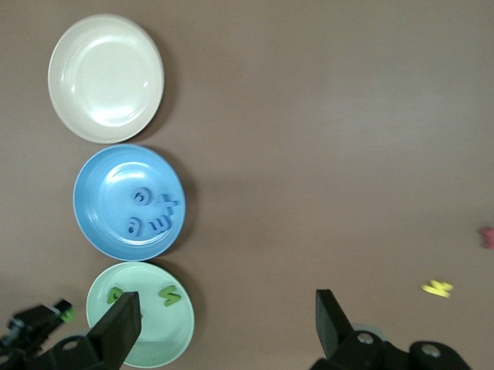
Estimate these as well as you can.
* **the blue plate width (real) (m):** 0.193
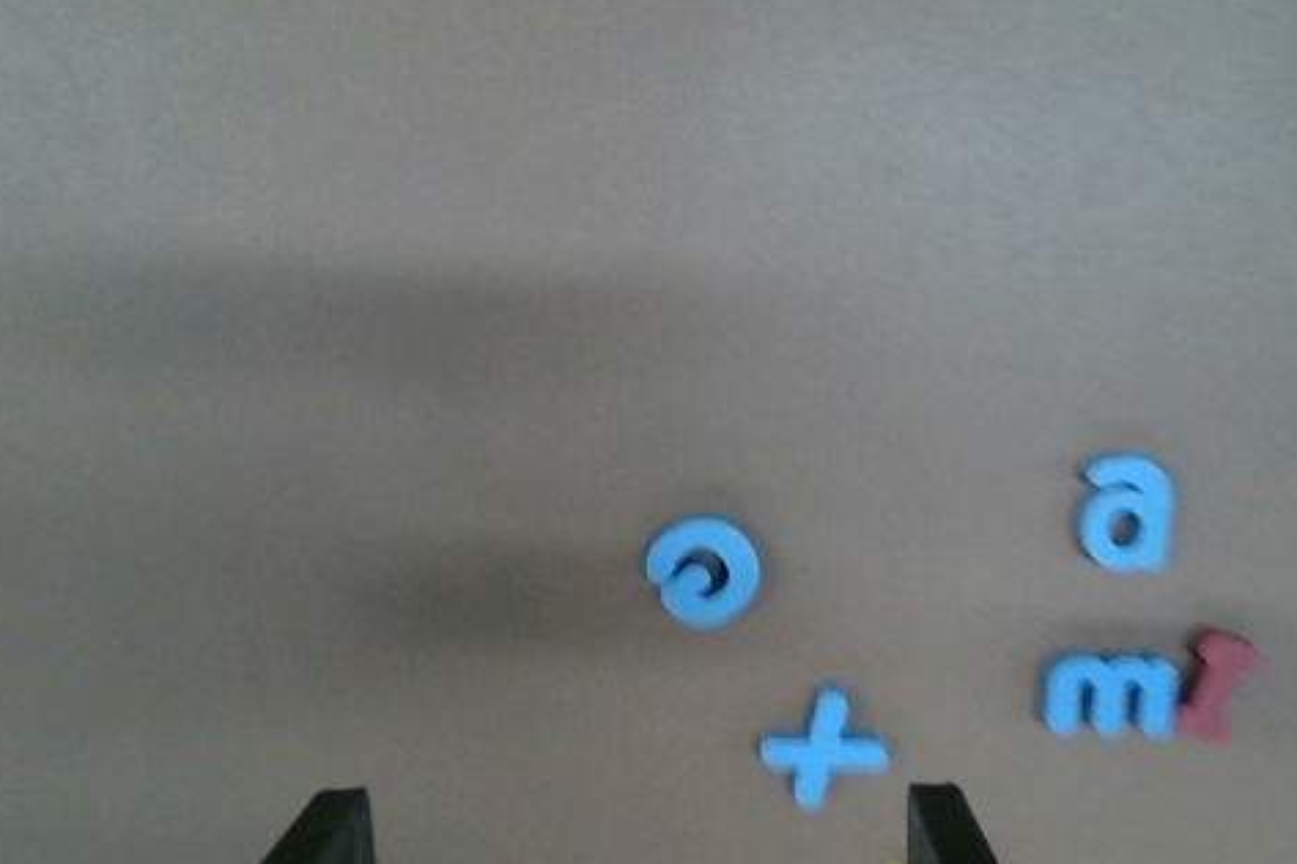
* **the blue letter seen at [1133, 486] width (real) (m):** 0.025
